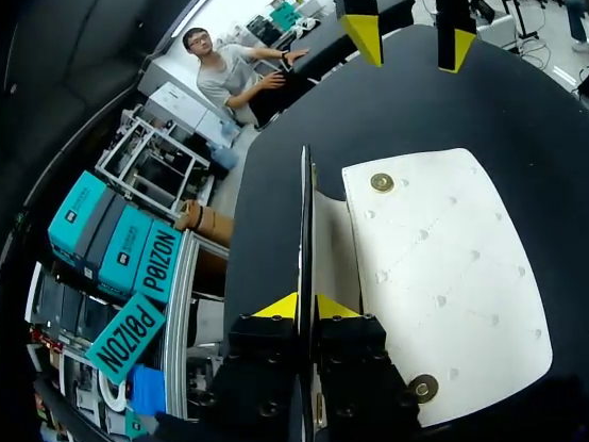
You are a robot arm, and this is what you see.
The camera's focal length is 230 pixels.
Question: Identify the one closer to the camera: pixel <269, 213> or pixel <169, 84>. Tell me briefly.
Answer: Of pixel <269, 213> and pixel <169, 84>, the lower depth value goes to pixel <269, 213>.

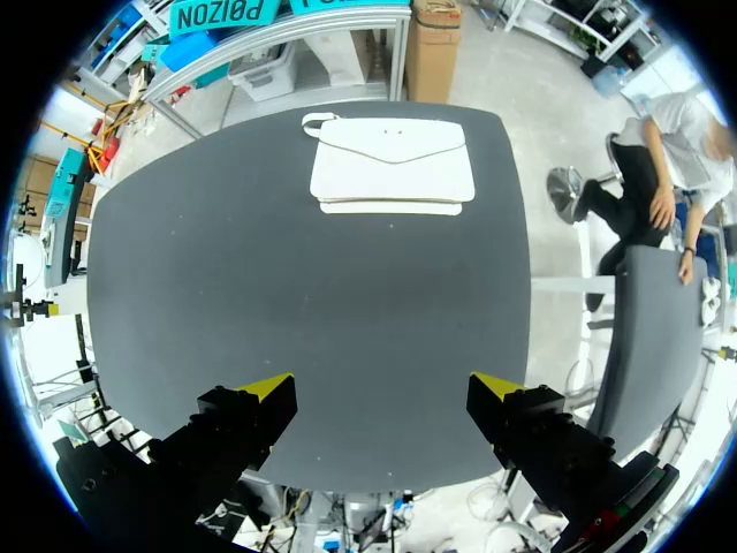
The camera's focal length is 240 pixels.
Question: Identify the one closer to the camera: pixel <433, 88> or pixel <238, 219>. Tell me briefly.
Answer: Of pixel <433, 88> and pixel <238, 219>, the lower depth value goes to pixel <238, 219>.

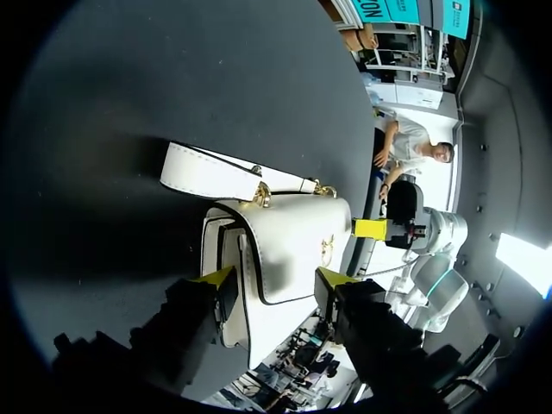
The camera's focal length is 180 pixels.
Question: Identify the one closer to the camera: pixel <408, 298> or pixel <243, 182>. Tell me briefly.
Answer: Of pixel <408, 298> and pixel <243, 182>, the lower depth value goes to pixel <243, 182>.

